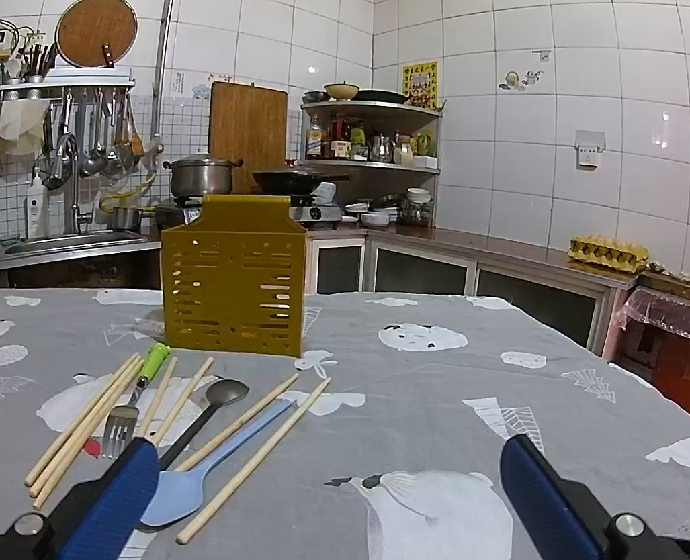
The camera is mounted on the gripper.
- nearer item, the surface at (365,364) vs the surface at (461,47): the surface at (365,364)
- the surface at (602,283) compared to the surface at (320,96), nearer: the surface at (602,283)
- the surface at (320,96) ↔ the surface at (365,364) distance: 1.98 metres
- lens-to-surface at (220,78) distance: 1.77 metres
- camera depth of the surface at (230,76): 1.81 metres
- distance camera to the surface at (248,442): 0.27 metres
